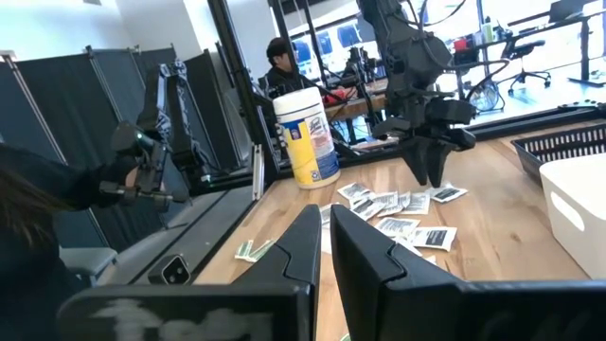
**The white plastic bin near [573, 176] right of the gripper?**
Yes.

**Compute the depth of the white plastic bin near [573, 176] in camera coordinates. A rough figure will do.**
34 centimeters.

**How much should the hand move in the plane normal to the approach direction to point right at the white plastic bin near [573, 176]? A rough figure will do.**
Right by 29 centimeters; down by 7 centimeters.

